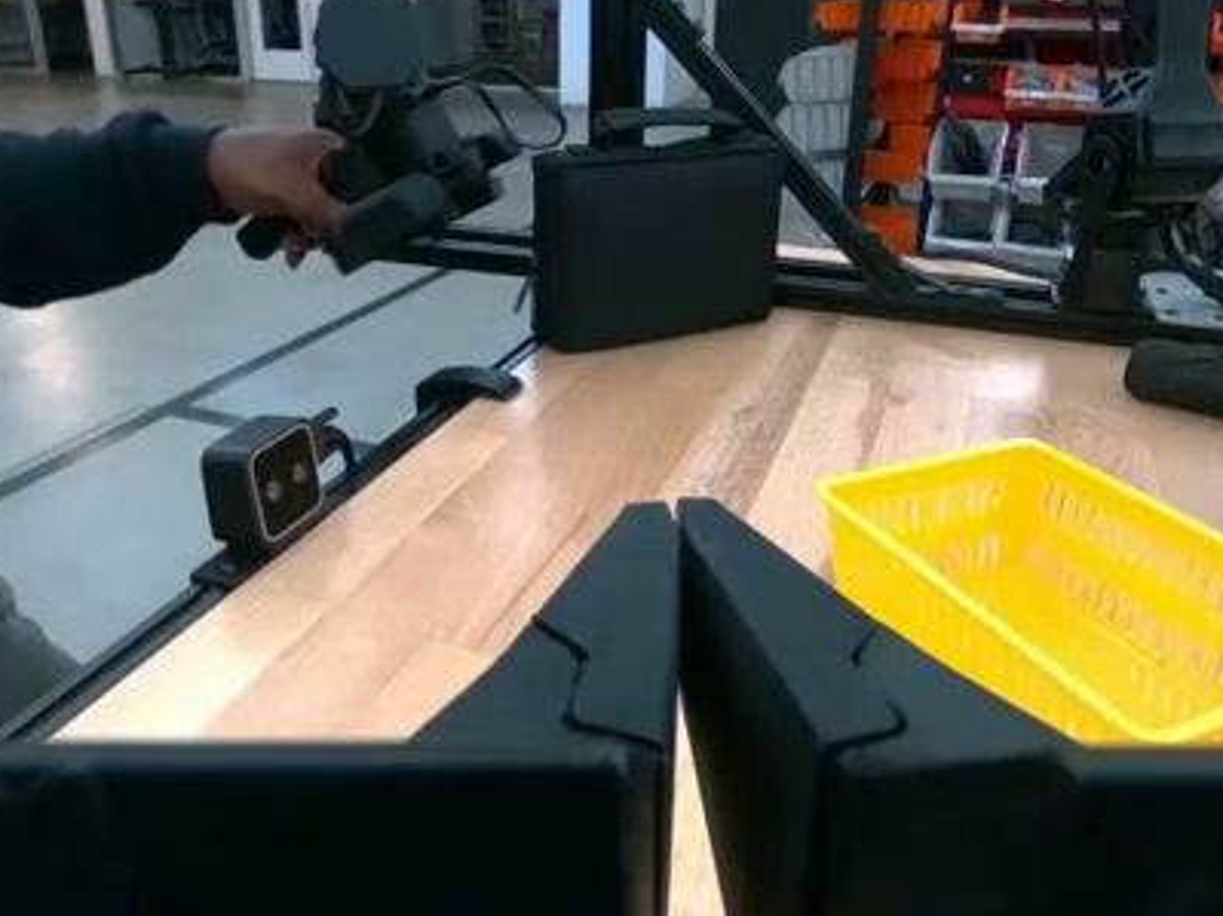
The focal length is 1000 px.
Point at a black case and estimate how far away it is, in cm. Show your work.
Location: (651, 212)
Edges: (660, 111), (660, 338)
Apparent span = 338 - 111 = 227 px
Real span ≈ 16.8 cm
Distance = focal length × real span / apparent span = 1000 × 16.8 / 227 = 74.0 cm
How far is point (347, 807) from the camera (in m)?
0.033
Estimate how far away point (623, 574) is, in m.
0.082
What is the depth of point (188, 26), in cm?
481.0
